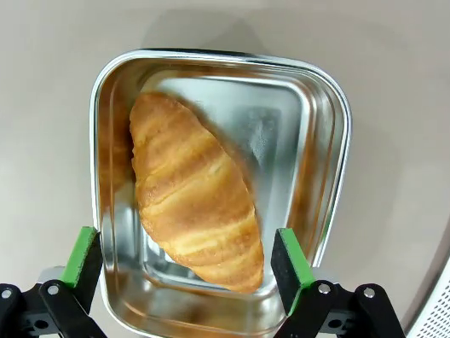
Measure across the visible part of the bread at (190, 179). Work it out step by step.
True size ≈ 11.7 cm
Edge pixels: (172, 96), (213, 282)
Size in the image = √((213 − 172)² + (282 − 96)²) = 190 px
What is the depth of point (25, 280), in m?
0.28
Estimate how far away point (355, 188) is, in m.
0.19
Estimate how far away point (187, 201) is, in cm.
16.2
